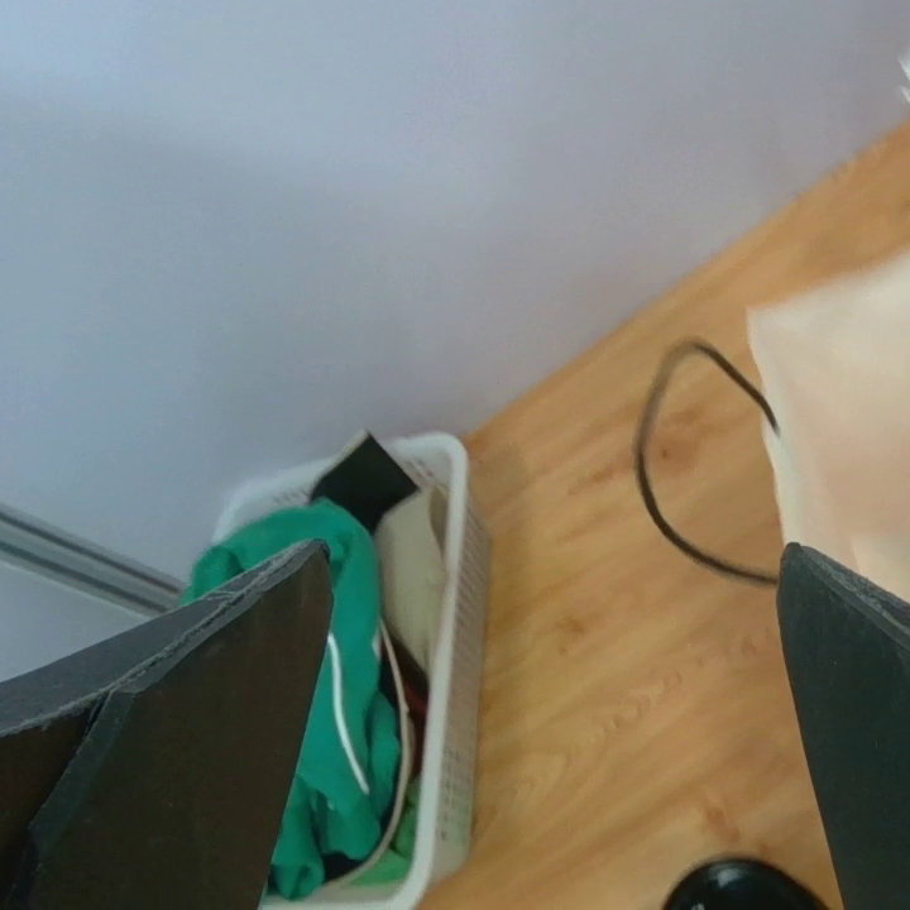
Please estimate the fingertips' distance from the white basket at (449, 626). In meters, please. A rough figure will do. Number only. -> 0.43
